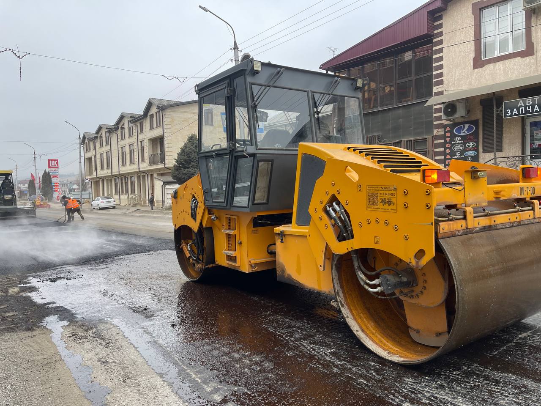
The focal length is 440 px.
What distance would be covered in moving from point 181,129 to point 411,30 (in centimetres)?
2550

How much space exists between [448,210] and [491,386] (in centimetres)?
125

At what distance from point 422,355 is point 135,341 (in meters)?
2.64

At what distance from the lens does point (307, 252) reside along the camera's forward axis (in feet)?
13.7

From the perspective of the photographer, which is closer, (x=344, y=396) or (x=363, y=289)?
(x=344, y=396)

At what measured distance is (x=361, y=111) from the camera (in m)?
5.83

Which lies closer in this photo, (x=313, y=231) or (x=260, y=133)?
(x=313, y=231)

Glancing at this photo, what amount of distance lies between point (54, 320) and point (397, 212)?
4200 millimetres

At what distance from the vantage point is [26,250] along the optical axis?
11.6 metres

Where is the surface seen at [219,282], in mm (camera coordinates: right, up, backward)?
(-766, -1208, -6617)

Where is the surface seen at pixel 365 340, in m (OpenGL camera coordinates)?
(0.80, -1.16, -3.68)

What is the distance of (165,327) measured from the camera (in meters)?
4.68

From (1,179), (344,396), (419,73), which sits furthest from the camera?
(1,179)

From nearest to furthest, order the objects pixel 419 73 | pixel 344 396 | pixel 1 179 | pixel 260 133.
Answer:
pixel 344 396 → pixel 260 133 → pixel 419 73 → pixel 1 179

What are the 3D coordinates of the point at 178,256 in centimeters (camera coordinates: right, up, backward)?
(-147, -87, -703)

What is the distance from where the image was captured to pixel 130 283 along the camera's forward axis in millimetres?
6914

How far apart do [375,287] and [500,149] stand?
12000 mm

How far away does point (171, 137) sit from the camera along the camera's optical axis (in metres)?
37.4

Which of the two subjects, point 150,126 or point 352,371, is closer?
point 352,371

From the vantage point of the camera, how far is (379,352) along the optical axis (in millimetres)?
3553

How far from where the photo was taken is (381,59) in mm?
17719

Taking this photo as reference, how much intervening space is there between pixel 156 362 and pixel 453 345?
2399mm

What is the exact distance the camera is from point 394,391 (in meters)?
3.04
